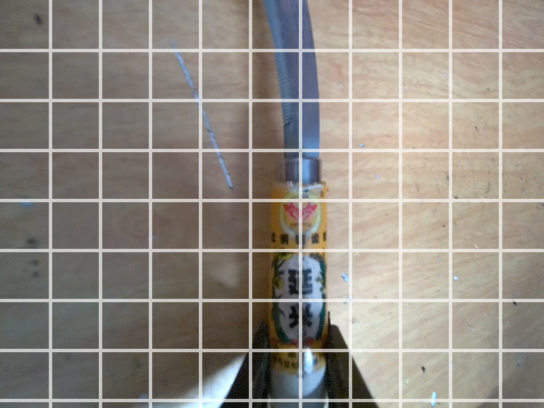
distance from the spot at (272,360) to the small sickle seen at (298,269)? Straight line: 0.03 m.
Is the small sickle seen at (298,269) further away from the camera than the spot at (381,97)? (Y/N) N
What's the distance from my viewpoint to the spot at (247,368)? Roughly 0.07 m.
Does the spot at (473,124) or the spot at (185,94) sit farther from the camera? The spot at (473,124), by depth.
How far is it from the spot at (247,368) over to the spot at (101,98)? ~0.09 m
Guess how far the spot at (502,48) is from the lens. Maybe 0.15 m.
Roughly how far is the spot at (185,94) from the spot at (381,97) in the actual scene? Looks like 0.10 m.
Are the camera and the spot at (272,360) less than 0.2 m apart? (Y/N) Y
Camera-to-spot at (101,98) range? It's roughly 0.08 m from the lens.
